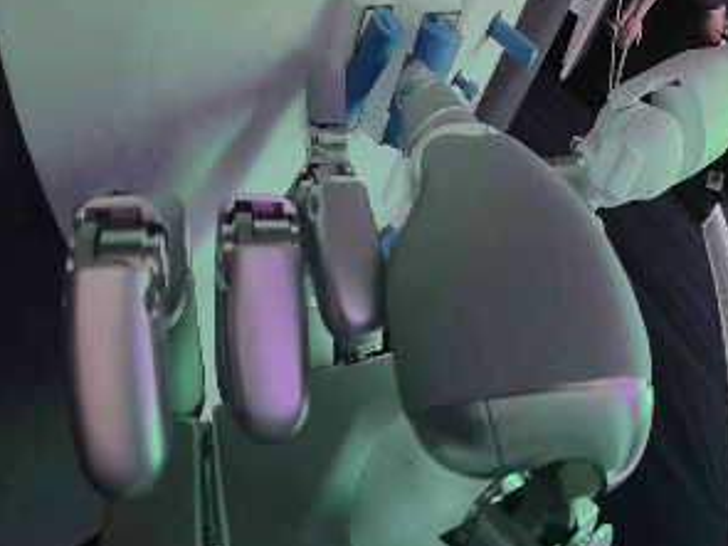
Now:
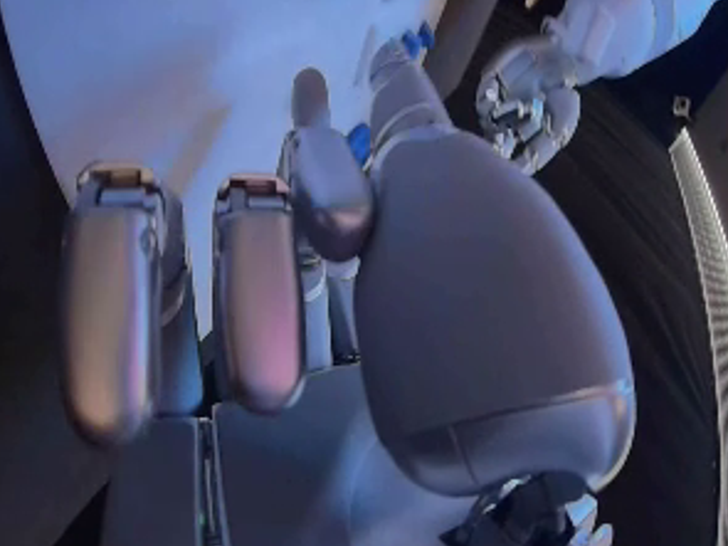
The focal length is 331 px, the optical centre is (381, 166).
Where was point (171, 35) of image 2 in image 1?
[209, 210]
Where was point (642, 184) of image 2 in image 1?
[671, 262]
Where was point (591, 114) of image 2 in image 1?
hidden
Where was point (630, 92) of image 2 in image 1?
hidden
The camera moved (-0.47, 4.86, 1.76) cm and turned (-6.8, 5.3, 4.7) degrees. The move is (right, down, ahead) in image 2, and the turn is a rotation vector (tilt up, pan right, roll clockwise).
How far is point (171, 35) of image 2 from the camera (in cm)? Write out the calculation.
Match in image 1: (209, 210)
Lens distortion: too large to triangulate
Depth ≈ 11.3 cm
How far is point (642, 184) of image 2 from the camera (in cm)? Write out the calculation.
Match in image 1: (671, 262)
Lens distortion: too large to triangulate
Depth ≈ 171.8 cm
